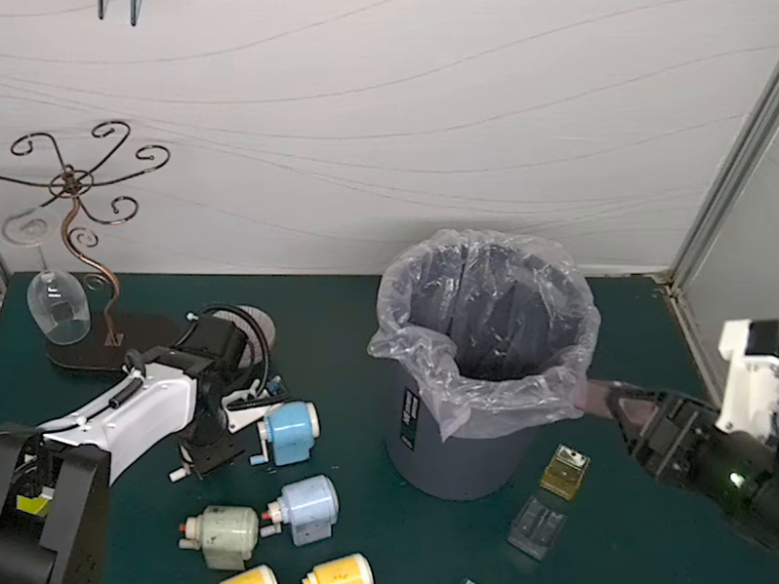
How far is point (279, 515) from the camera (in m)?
0.88
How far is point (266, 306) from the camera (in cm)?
111.9
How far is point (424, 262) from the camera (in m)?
0.86
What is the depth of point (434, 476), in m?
0.99
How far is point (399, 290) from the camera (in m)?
0.83
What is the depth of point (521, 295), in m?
0.89
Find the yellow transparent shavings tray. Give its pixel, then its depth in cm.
(565, 471), 99.8 cm
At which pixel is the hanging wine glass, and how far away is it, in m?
(60, 307), 0.911 m
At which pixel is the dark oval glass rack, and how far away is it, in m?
(102, 350), 1.116 m
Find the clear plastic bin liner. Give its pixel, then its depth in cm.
(498, 331), 97.6 cm
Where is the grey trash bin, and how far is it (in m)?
(422, 460), 0.984 m
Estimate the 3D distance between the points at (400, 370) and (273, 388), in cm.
17.6
